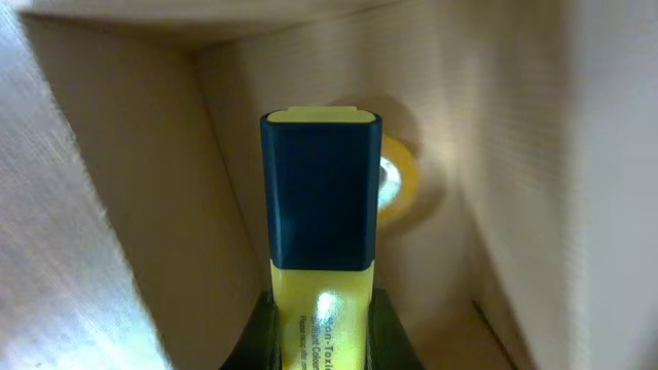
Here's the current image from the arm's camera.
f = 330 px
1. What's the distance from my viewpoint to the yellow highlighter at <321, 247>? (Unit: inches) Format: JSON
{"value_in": 2.8}
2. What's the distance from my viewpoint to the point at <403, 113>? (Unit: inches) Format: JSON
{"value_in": 7.2}
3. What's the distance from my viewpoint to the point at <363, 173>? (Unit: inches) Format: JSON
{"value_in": 2.6}
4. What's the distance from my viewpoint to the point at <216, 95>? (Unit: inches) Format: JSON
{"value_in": 7.3}
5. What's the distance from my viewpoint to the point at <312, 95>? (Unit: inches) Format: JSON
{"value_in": 7.2}
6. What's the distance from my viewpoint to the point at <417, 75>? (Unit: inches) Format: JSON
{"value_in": 7.0}
